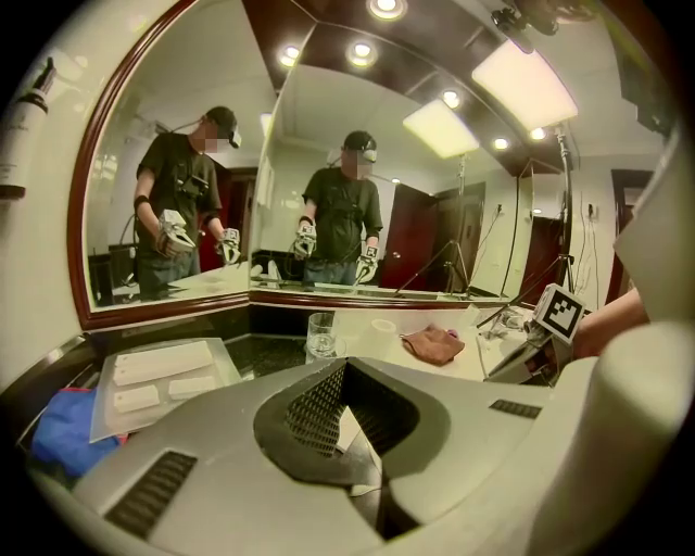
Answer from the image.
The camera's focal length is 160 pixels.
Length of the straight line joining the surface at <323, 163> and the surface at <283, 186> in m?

0.52 m

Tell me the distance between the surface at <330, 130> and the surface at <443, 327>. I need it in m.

1.88 m

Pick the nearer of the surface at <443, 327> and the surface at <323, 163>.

the surface at <443, 327>

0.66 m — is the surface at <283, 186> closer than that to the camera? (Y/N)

N

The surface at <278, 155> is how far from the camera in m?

1.49 m

